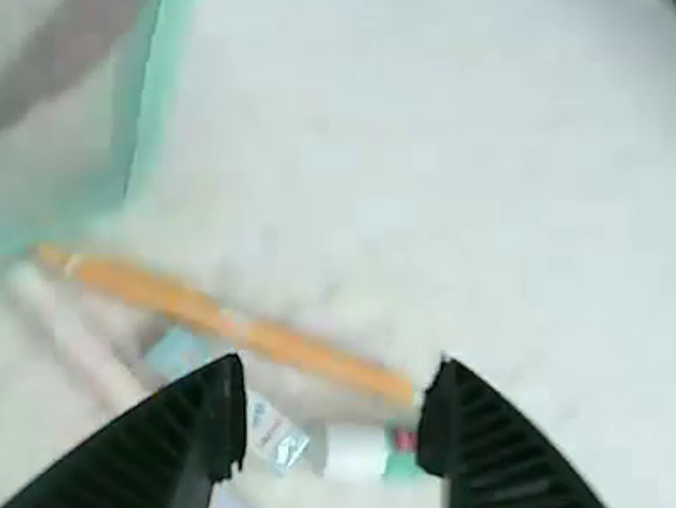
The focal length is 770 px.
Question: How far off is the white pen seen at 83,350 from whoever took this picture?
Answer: 25.9 cm

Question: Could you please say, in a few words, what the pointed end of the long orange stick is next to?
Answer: The green-edged object

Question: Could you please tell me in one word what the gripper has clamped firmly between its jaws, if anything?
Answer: Nothing

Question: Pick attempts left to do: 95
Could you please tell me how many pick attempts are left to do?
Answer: 95 pick attempts

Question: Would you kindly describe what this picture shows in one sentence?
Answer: A blurry view shows an open black gripper above a pale surface with a long orange pen-like stick, a few small items beside it, and part of a green-edged object in the corner.

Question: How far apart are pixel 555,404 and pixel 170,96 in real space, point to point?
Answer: 19.9 cm

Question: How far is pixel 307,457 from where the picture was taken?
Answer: 28.0 cm

